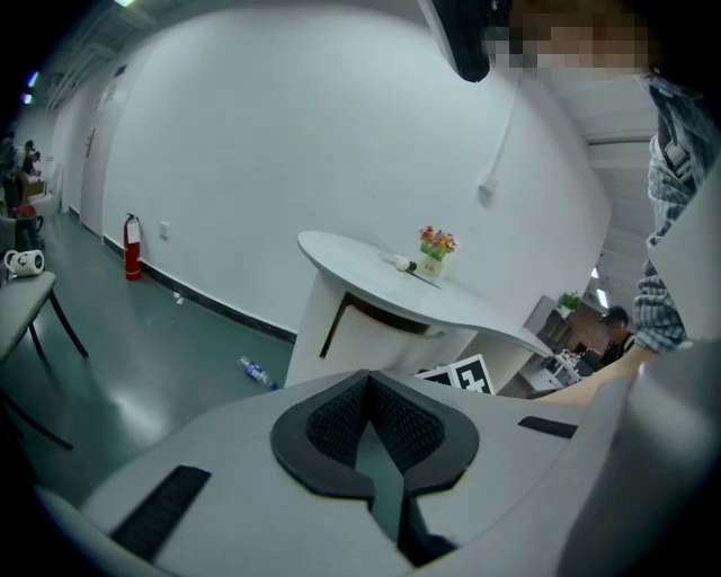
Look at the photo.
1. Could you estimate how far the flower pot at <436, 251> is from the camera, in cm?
62.3 centimeters
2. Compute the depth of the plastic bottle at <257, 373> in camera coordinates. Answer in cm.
68.8 centimeters
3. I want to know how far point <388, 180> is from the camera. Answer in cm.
70.3 centimeters
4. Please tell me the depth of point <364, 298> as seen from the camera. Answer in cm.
25.6 centimeters
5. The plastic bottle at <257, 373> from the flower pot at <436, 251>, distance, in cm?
96.6 centimeters
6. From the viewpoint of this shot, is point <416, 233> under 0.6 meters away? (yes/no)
no
